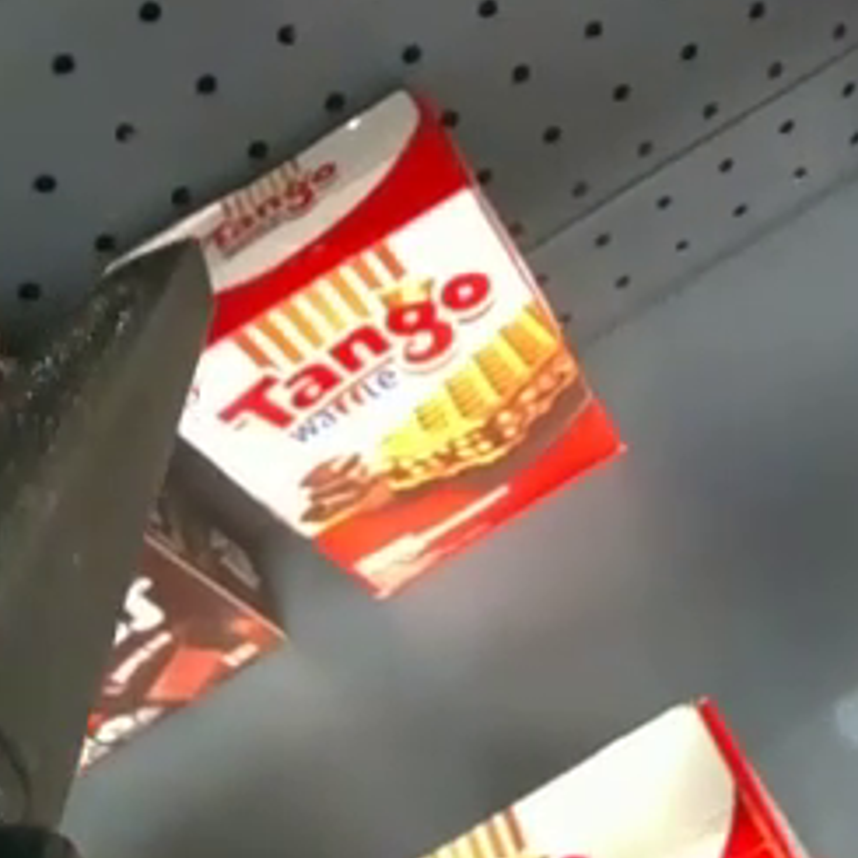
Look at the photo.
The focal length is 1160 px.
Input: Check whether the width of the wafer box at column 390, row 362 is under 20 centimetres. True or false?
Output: true
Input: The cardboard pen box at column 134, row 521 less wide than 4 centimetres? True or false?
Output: no cardboard pen box in view
